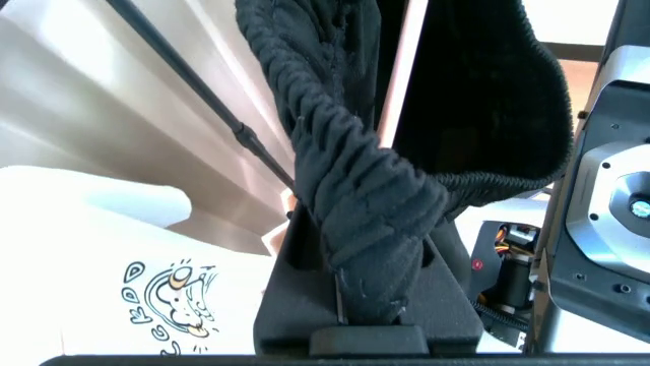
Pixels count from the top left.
1. Work out how far pixel (148,155) is from the camera's viewpoint.
A. 46.0 inches
B. 78.0 inches
C. 27.1 inches
C
2. How far from the camera would you say pixel (520,250) is?
A. 161.1 inches
B. 98.5 inches
C. 60.3 inches
D. 36.8 inches
D
3. Depth reading at pixel (79,28)?
A. 5.3 inches
B. 19.3 inches
C. 10.1 inches
B
4. Going by depth from the camera, is pixel (27,50) the nearer one relative to pixel (566,233)?
A. No
B. Yes
A
5. How far is pixel (135,73) from me, looking through this camera?
A. 15.7 inches
B. 23.3 inches
B
6. Where along the depth axis is pixel (114,230), counting from the camera?
A. 24.2 inches
B. 12.0 inches
C. 34.4 inches
D. 17.0 inches
D
7. Give the 3D distance separating pixel (114,230) and pixel (148,155).
A. 6.1 inches
B. 22.3 inches
C. 11.7 inches
C
8. How long would a straight line from pixel (520,250) to pixel (566,233) be?
A. 15.1 inches
B. 44.0 inches
C. 25.8 inches
C
